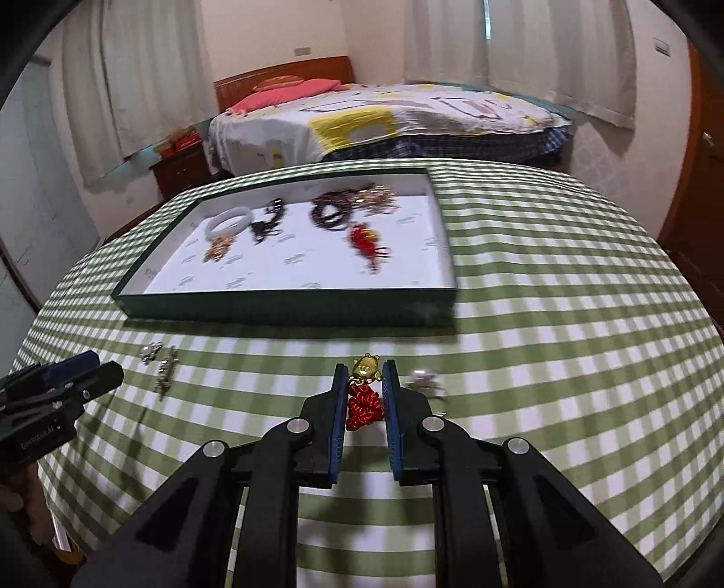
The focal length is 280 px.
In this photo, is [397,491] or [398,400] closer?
[398,400]

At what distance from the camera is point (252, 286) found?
23.0 cm

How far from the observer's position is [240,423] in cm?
14.4

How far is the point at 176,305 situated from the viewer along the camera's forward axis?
0.191 meters

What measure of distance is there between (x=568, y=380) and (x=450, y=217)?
0.674ft

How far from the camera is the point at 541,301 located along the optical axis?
18.4cm

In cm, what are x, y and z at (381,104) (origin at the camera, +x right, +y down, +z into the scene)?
(4.2, -55.9, 63.5)

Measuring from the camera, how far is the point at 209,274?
25.2 centimetres

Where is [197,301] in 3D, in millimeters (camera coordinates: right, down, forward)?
(-128, -2, 183)

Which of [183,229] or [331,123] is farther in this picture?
[331,123]

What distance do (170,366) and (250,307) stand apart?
0.085 meters

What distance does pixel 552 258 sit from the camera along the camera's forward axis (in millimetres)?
219

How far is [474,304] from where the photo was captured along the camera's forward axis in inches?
7.52

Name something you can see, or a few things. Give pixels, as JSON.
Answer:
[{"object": "pearl ring", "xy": [423, 379]}]

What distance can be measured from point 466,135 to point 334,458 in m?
0.911

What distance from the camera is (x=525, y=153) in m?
0.932

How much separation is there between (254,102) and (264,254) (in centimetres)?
207.3

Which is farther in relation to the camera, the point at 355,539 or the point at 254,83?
the point at 254,83
